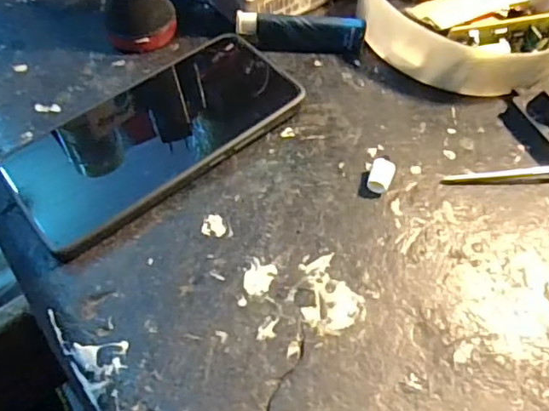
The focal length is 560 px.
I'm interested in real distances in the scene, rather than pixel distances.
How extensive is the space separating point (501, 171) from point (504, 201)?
0.068 ft

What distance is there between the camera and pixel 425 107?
33.2cm

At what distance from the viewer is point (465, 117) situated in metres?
0.329

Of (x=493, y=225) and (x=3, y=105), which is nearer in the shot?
(x=493, y=225)

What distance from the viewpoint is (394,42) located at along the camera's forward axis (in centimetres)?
33.3

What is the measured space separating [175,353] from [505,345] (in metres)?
0.143

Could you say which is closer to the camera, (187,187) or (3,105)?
(187,187)

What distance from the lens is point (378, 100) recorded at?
33.4cm

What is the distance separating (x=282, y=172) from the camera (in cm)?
30.1

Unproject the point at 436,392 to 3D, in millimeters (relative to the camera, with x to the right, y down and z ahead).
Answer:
(67, 77, 240)

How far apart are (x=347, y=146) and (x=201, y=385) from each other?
0.480 ft

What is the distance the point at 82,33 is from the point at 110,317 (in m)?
0.204

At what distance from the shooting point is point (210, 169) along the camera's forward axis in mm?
301

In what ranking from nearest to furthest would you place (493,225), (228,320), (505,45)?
(228,320) → (493,225) → (505,45)

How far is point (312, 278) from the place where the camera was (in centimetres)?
26.7

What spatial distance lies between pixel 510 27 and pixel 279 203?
0.170 m

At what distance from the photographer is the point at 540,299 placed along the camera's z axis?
0.863 ft

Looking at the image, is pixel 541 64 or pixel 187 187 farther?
pixel 541 64

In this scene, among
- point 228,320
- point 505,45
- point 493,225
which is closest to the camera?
point 228,320

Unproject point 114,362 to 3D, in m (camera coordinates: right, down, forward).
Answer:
(-0.069, 0.067, 0.249)

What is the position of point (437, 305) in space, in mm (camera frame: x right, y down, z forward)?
(74, 45, 260)

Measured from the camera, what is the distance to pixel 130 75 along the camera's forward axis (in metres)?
0.346

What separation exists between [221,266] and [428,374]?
0.103 metres
